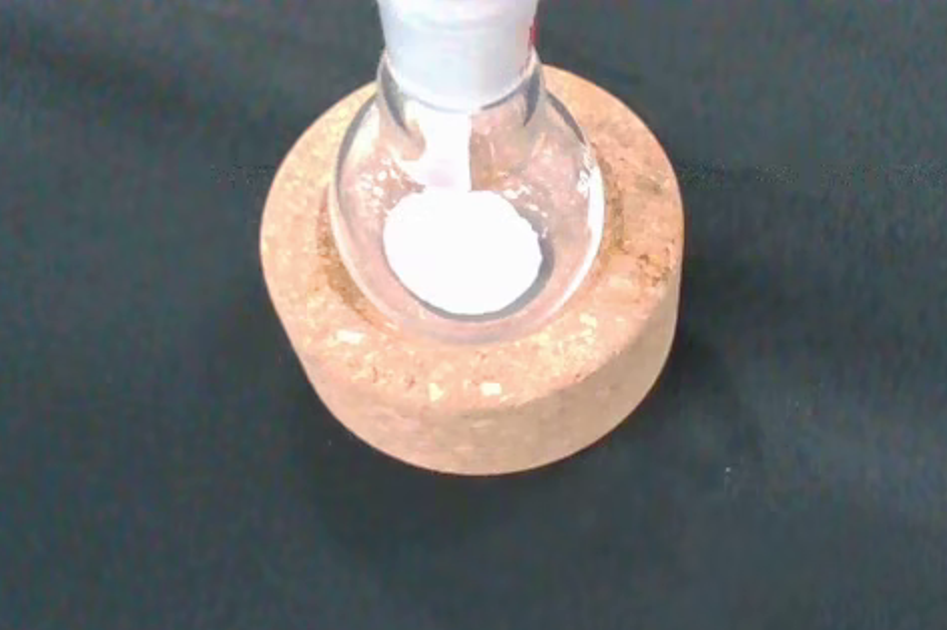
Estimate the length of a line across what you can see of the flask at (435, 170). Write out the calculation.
True span: about 4.7 cm
Endpoints: (336, 170), (600, 170)
Apparent span = 600 - 336 = 264 px
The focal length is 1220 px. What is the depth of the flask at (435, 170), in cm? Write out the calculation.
Depth = focal length * true span / apparent span = 1220 * 4.7 / 264 = 21.7 cm
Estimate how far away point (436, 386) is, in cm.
21.3
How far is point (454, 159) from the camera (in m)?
0.200
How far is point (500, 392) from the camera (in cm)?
21.3
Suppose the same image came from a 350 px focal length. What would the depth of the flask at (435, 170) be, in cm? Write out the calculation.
Depth = focal length * true span / apparent span = 350 * 4.7 / 264 = 6.2 cm
